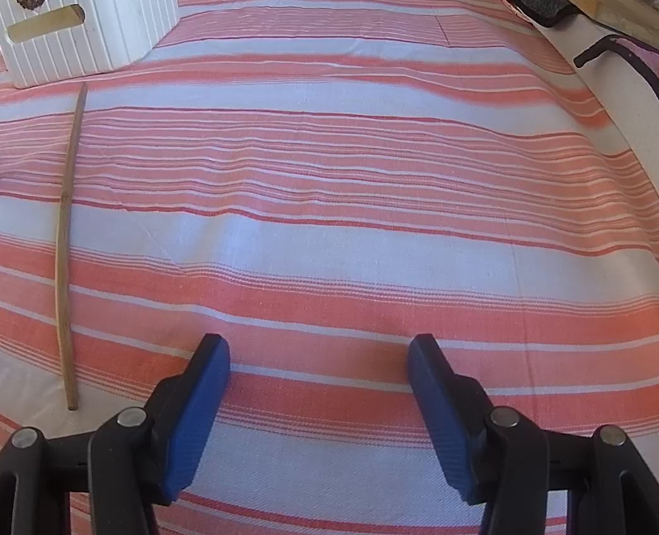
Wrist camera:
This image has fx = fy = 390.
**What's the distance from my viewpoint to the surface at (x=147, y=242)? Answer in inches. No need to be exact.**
About 6 inches

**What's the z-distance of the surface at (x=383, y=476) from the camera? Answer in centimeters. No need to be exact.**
About 10 centimeters

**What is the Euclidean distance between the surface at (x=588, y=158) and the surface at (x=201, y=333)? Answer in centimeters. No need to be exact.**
About 21 centimeters

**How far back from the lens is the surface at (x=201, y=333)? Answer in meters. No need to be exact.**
About 0.13 meters

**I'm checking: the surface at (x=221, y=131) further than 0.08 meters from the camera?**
Yes

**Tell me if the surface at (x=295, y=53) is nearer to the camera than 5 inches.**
No

